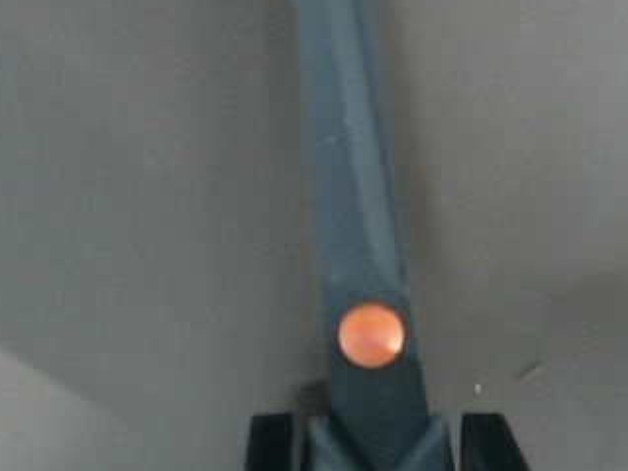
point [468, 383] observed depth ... 0.16 m.
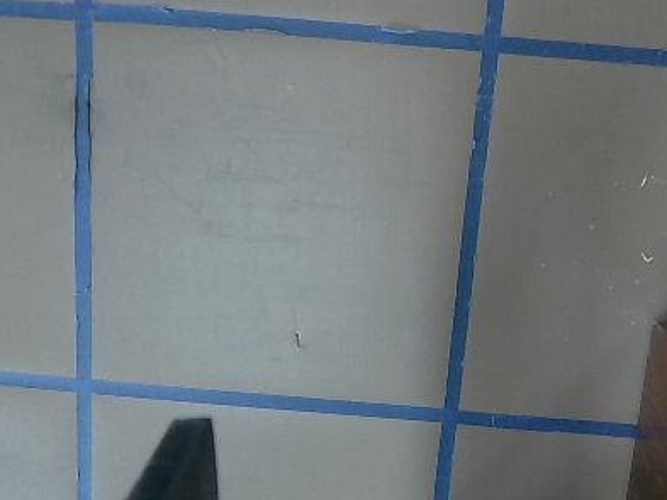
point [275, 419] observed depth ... 0.53 m.
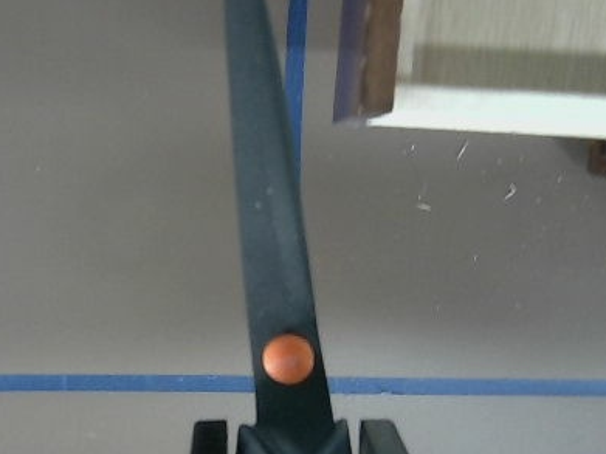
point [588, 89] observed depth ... 0.27 m.
